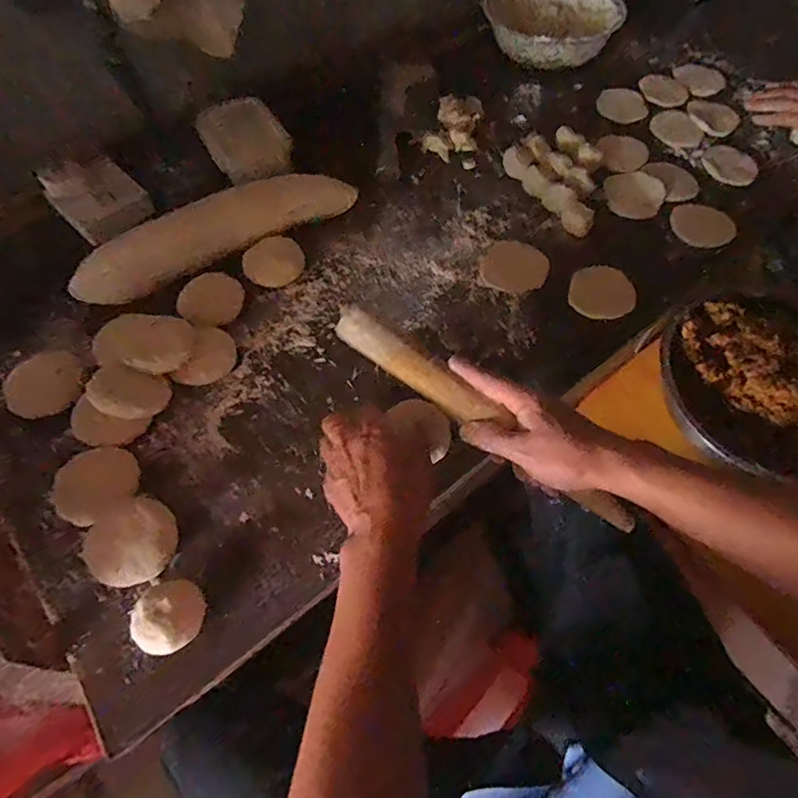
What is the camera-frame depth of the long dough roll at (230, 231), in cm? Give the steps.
Edge pixels: (68, 292), (335, 178)
True size across the view: about 33.4 cm
Size in pixels = sqrt((335 - 68)^2 + (292 - 178)^2) = 290 px
Focal length: about 530 px
Depth = focal length * true size / size in pixels = 530 * 33.4 / 290 = 61.0 cm
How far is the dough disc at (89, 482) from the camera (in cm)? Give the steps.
Edge pixels: (55, 511), (134, 456)
True size across the view: about 8.4 cm
Size in pixels = sqrt((134 - 55)^2 + (511 - 456)^2) = 96 px
Depth = focal length * true size / size in pixels = 530 * 8.4 / 96 = 46.4 cm
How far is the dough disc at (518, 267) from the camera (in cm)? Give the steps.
Edge pixels: (478, 267), (550, 267)
True size across the view: about 8.6 cm
Size in pixels = 550 - 478 = 72 px
Depth = focal length * true size / size in pixels = 530 * 8.6 / 72 = 63.3 cm
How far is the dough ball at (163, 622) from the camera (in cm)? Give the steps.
Edge pixels: (128, 616), (206, 616)
True size across the view: about 6.0 cm
Size in pixels = 206 - 128 = 78 px
Depth = focal length * true size / size in pixels = 530 * 6.0 / 78 = 40.8 cm
